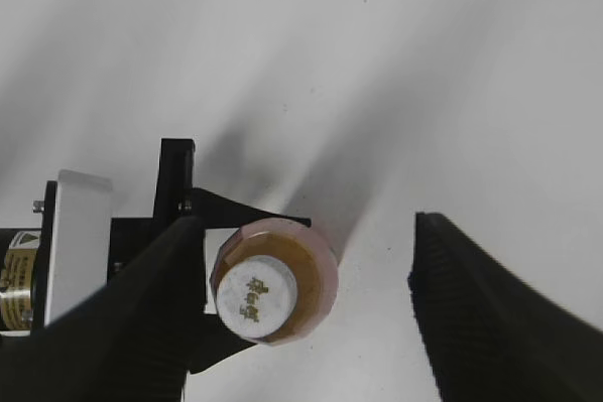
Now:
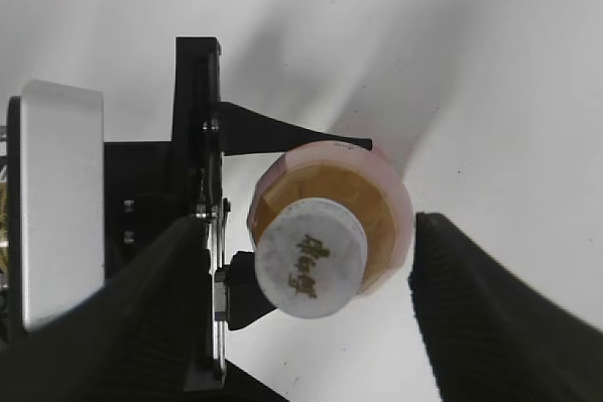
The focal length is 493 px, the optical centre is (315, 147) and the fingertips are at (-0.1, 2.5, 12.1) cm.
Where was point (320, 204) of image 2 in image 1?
[264, 258]
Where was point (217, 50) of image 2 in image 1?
[192, 148]
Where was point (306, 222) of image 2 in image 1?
[254, 269]
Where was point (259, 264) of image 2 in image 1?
[220, 299]
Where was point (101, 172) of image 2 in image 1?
[108, 236]
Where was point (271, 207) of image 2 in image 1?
[229, 263]
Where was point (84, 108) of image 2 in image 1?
[100, 190]
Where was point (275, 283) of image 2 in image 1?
[230, 312]
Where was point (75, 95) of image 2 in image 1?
[94, 180]
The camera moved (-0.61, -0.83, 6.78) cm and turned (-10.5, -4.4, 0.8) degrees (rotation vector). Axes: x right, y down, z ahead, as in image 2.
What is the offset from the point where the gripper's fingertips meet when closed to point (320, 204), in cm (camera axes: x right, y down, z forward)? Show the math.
Same point in image 1: (264, 258)
Lens distortion: small
With the camera's turn undone = (264, 258) rotated by (10.5, 4.4, -0.8) degrees = (304, 166)
Parallax in y = 166 - 204 = -38 px
Pixels from centre = 166 - 147 = 19 px
Depth = (focal length · move down - pixels from centre · move ahead) / parallax = (493 · (-0.83) - 19 · 6.78) / (-38) = (-409.19 - 128.82) / (-38) = -538.01 / (-38) = 14.2 cm
Right of the camera = (x - centre x) · depth / focal length = (320 - 315) · 14.2 / 493 = 0.1 cm
Down from the camera = (y - centre y) · depth / focal length = (204 - 147) · 14.2 / 493 = 1.6 cm
From the fingertips = (right, down, depth) - fingertips = (0.1, 1.6, 14.2) - (-0.1, 2.5, 12.1) = (0.2, -0.9, 2.1) cm
Is that point where the fingertips would close? no
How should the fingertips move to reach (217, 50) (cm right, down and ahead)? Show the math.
Same point in image 1: (192, 148)
Lens distortion: small
With the camera's turn undone = (192, 148) rotated by (10.5, 4.4, -0.8) degrees = (229, 59)
Parallax in x = 229 - 217 = 12 px
Pixels from centre = 229 - 315 = -86 px
Depth = (focal length · move right - pixels from centre · move ahead) / parallax = (493 · (-0.61) - (-86) · 6.78) / 12 = (-300.73 - (-583.08)) / 12 = 282.35 / 12 = 23.5 cm
Right of the camera = (x - centre x) · depth / focal length = (217 - 315) · 23.5 / 493 = -4.7 cm
Down from the camera = (y - centre y) · depth / focal length = (50 - 147) · 23.5 / 493 = -4.6 cm
From the fingertips = (right, down, depth) - fingertips = (-4.7, -4.6, 23.5) - (-0.1, 2.5, 12.1) = (-4.6, -7.1, 11.4) cm
Is that point where the fingertips would close? no
